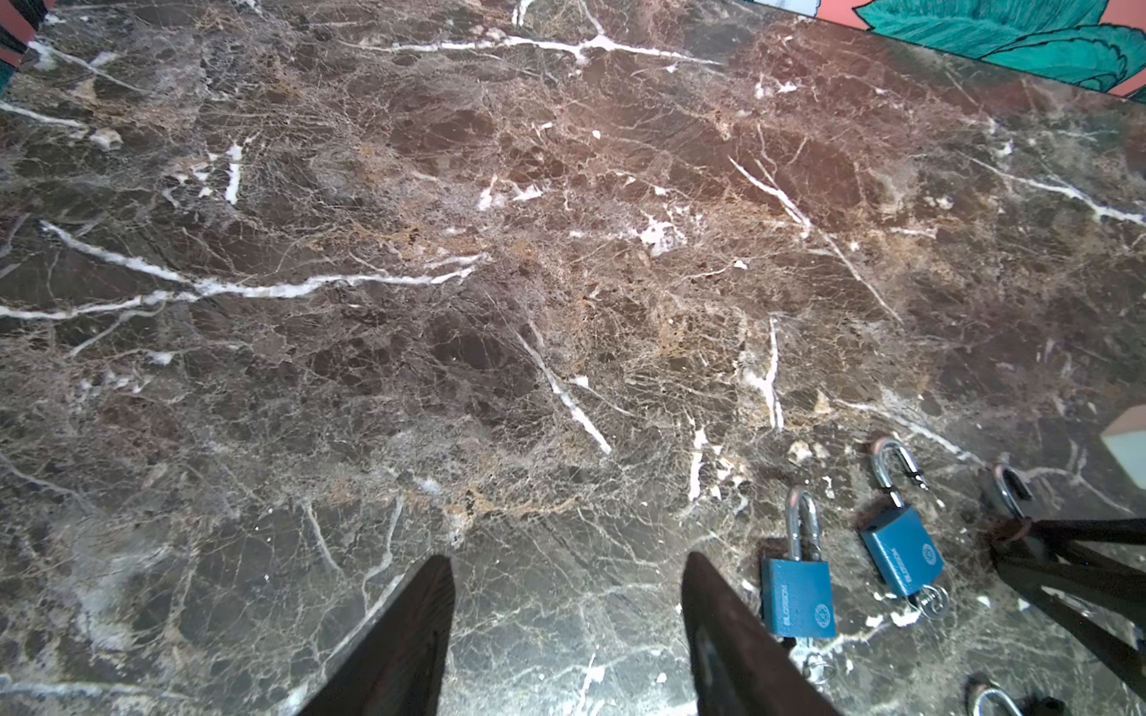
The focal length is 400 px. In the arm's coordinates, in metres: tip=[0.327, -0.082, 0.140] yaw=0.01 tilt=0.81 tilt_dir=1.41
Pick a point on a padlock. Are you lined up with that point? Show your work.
Padlock: pixel (797, 607)
Where the gripper would land if it went straight down: (514, 531)
Error right in the picture ≈ 0.150 m
Error up in the picture ≈ -0.037 m
Picture right, in the arm's axes = (cos(yaw), sin(yaw)) = (cos(0.01), sin(0.01)) = (1.000, 0.010)
Picture up, in the arm's axes = (-sin(yaw), cos(yaw)) = (-0.010, 1.000)
Move = error right × picture right + error up × picture up = 0.150 × (1.000, 0.010) + (-0.037) × (-0.010, 1.000) = (0.150, -0.035) m
Goal = tip + move = (0.327, -0.082) + (0.150, -0.035) = (0.477, -0.117) m
Distance to move = √(0.150² + (-0.035)²) = 0.154 m
Lined up (within 0.02 m)? 0.154 ≥ 0.02, so no
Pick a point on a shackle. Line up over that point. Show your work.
Shackle: pixel (797, 496)
Where the gripper would land if it went straight down: (514, 531)
Error right in the picture ≈ 0.170 m
Error up in the picture ≈ 0.015 m
Picture right, in the arm's axes = (cos(yaw), sin(yaw)) = (cos(0.01), sin(0.01)) = (1.000, 0.010)
Picture up, in the arm's axes = (-sin(yaw), cos(yaw)) = (-0.010, 1.000)
Move = error right × picture right + error up × picture up = 0.170 × (1.000, 0.010) + 0.015 × (-0.010, 1.000) = (0.170, 0.017) m
Goal = tip + move = (0.327, -0.082) + (0.170, 0.017) = (0.497, -0.065) m
Distance to move = √(0.170² + 0.017²) = 0.171 m
Already lined up (within 0.02 m)? 0.171 ≥ 0.02, so no
